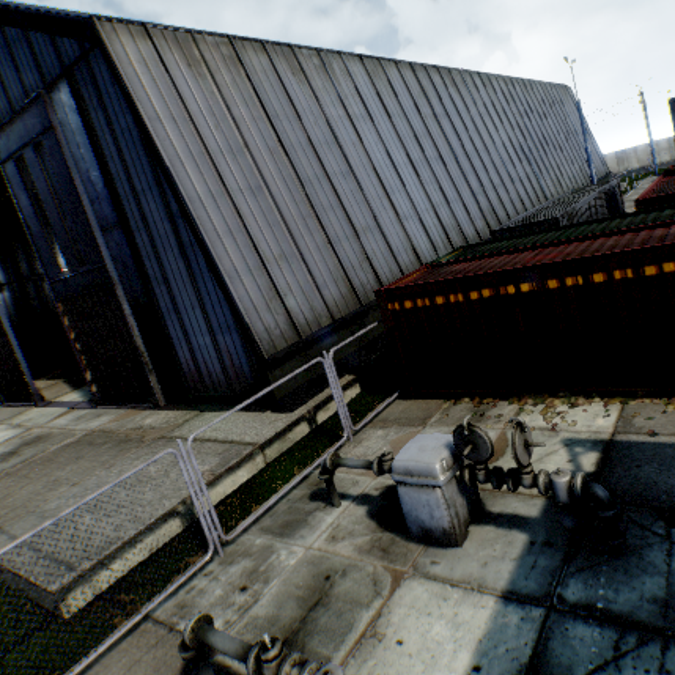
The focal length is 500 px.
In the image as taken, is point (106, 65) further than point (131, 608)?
Yes

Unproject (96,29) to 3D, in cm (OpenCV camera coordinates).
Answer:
(-600, -780, 1278)

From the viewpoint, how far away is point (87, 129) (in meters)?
14.9

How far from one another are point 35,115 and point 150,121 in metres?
5.89

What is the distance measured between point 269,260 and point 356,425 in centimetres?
528

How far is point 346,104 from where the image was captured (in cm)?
1924

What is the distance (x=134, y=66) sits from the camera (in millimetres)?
13248

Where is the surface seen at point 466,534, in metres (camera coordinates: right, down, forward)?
(1.94, 2.87, 7.54)

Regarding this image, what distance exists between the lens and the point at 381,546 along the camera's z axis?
26.4ft

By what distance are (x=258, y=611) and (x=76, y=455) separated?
33.9ft

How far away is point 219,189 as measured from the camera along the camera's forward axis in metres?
14.0

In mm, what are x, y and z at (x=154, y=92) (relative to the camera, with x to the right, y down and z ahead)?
(-4787, -6559, 13459)

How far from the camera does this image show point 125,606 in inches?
360

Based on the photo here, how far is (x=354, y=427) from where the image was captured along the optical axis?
12.6 metres

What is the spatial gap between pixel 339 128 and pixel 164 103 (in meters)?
6.95

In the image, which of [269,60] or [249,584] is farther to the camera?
[269,60]

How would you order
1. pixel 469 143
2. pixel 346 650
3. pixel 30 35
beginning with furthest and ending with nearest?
pixel 469 143
pixel 30 35
pixel 346 650

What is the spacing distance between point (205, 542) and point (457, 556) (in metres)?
5.12

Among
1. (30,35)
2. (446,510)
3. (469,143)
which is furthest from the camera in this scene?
(469,143)

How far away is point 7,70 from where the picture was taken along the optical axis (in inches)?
663

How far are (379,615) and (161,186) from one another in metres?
11.9

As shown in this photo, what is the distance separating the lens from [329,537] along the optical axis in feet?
28.7
